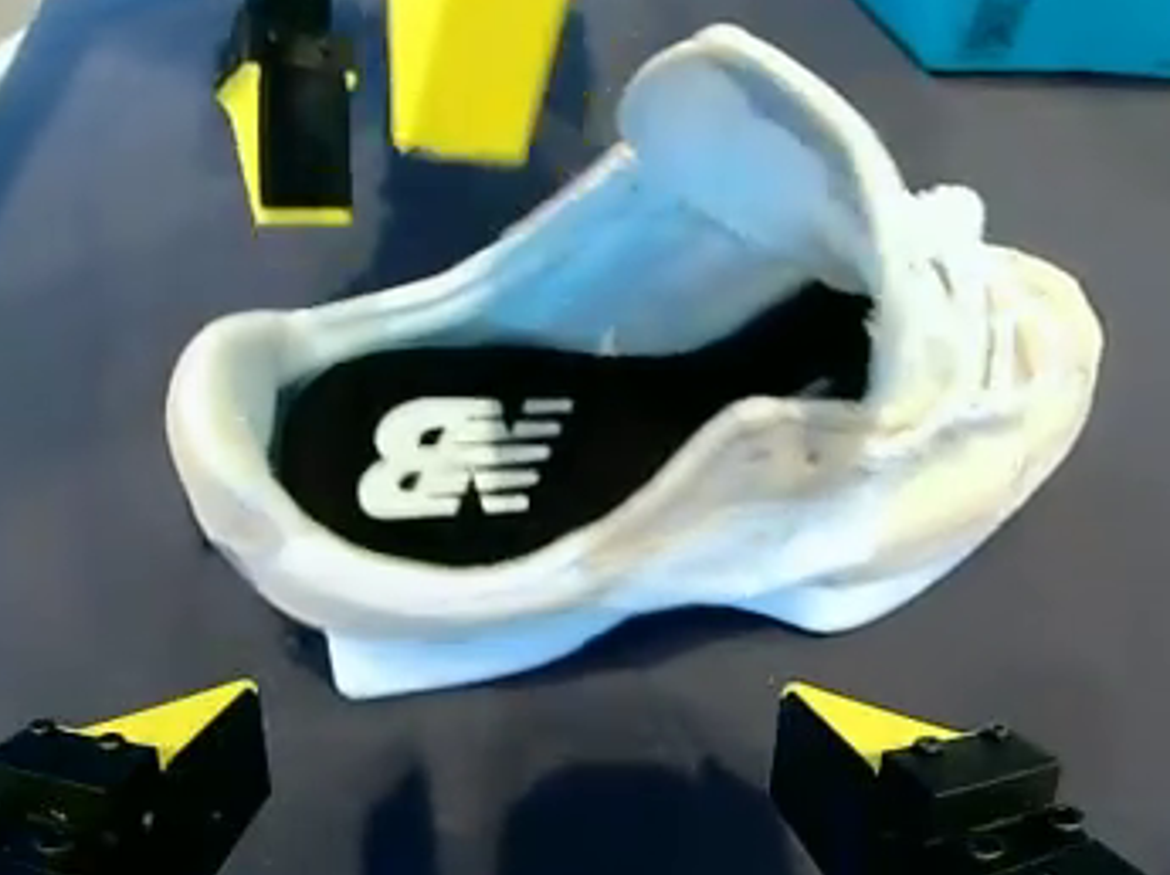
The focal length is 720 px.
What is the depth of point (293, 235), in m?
0.304
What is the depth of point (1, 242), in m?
0.340
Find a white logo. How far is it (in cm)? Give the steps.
Position in the image: (442, 449)
Endpoints: (381, 459), (547, 459)
Apparent size = 547 − 381 = 166 px
Actual size ≈ 4.3 cm
Distance from the camera = focal length × actual size ÷ apparent size = 720 × 4.3 ÷ 166 = 18.7 cm
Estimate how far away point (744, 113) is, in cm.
11.6
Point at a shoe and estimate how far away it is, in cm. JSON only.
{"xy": [751, 374], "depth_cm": 19.4}
